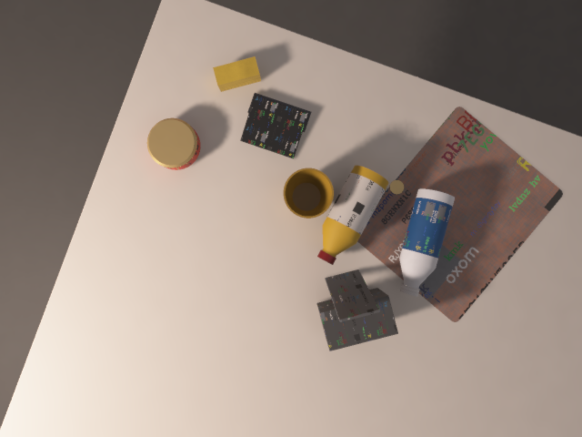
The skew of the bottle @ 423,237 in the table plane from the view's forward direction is 15 deg.
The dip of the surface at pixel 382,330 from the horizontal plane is 0 deg.
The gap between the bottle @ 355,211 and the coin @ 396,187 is 0.020 m.
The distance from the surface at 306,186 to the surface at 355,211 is 0.109 m.
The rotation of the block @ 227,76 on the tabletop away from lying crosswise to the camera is 15 deg.
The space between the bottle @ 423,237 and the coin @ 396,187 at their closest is 0.026 m.
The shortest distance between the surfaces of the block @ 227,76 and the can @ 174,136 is 0.082 m.
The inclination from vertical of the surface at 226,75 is 90 deg.
